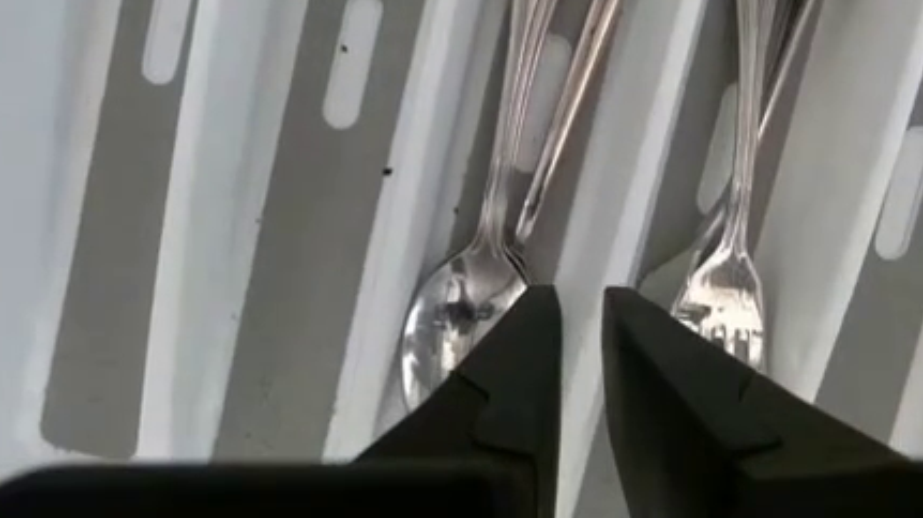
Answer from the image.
What is the depth gap between the gripper fingertips and the slim silver utensil handle at pixel 594,39, along the approach direction only? Round it.
12 centimeters
Compute the lateral displacement of the spoon at pixel 470,292 from the center of the fingertips. Round it.
2 centimeters left
What's the depth to the spoon at pixel 470,292? Round it.
20 centimeters
Shift needed to aim at the slim silver utensil handle at pixel 594,39, excluding any forward motion? Round it.
1 centimeter right, then 3 centimeters up
